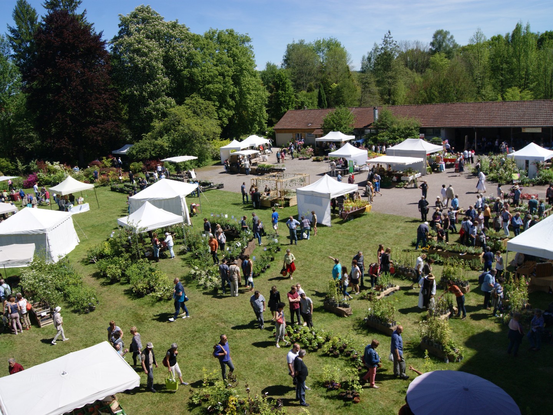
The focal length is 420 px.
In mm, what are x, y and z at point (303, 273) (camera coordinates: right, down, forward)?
(907, 2226, 14273)

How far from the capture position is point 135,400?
864 centimetres

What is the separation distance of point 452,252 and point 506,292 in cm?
343

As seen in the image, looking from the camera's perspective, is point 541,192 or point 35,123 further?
point 35,123

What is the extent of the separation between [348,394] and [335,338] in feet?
5.66

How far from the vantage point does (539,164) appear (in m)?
23.2

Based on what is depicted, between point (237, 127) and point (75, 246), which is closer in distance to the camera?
point (75, 246)

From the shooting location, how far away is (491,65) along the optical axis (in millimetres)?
53406

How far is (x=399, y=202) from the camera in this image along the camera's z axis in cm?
2144

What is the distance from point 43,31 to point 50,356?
34316mm

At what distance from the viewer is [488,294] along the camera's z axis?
1095cm

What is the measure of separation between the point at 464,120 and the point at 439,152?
829 cm

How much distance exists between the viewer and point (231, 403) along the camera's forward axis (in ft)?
25.3

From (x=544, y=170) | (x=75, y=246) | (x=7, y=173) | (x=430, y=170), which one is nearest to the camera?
(x=75, y=246)

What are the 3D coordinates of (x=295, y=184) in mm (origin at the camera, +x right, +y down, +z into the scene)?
(1169, -1435, 26359)

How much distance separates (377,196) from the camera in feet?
74.7

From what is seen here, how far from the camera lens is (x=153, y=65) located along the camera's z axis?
37.2 meters

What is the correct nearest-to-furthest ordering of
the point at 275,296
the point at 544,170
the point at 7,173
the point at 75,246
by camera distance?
the point at 275,296
the point at 75,246
the point at 544,170
the point at 7,173

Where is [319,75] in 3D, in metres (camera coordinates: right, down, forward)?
(7.53, -22.99, 73.19)

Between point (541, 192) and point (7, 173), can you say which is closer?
point (541, 192)

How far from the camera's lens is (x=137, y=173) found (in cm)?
3309

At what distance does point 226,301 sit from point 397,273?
552cm

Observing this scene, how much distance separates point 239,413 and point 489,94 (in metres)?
51.8
